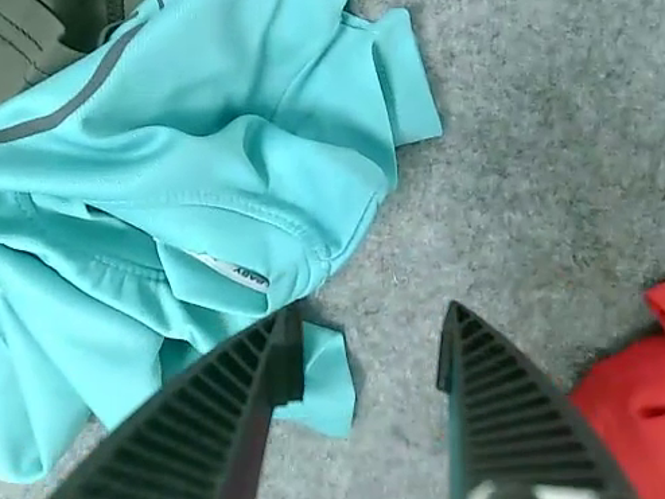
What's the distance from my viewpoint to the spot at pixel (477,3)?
26.4 cm.

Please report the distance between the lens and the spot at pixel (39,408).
22.9 cm.

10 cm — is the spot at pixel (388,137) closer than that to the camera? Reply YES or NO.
NO.

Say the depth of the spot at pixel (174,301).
22.6 cm.

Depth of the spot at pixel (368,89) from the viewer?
24.2 cm.

